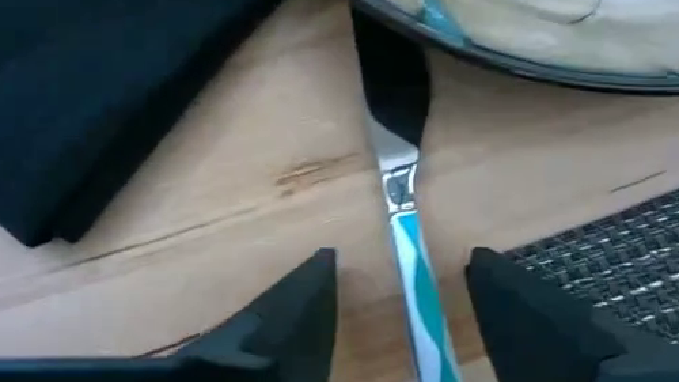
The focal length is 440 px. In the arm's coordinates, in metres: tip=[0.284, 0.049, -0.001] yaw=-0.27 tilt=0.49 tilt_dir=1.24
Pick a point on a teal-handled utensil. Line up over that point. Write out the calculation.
Teal-handled utensil: pixel (413, 298)
Where the gripper would land: (406, 267)
Gap right in the image ≈ 0.001 m
Gap up in the image ≈ -0.007 m
Image right, in the arm's axes = (cos(yaw), sin(yaw)) = (cos(-0.27), sin(-0.27)) = (0.964, -0.267)
Image up, in the arm's axes = (-sin(yaw), cos(yaw)) = (0.267, 0.964)
Move = gap right × image right + gap up × image up = 0.001 × (0.964, -0.267) + (-0.007) × (0.267, 0.964) = (-0.001, -0.007) m
Goal = tip + move = (0.284, 0.049) + (-0.001, -0.007) = (0.283, 0.042) m
Distance to move = √((-0.001)² + (-0.007)²) = 0.007 m
Lined up already (within 0.02 m)? 0.007 < 0.02, so yes
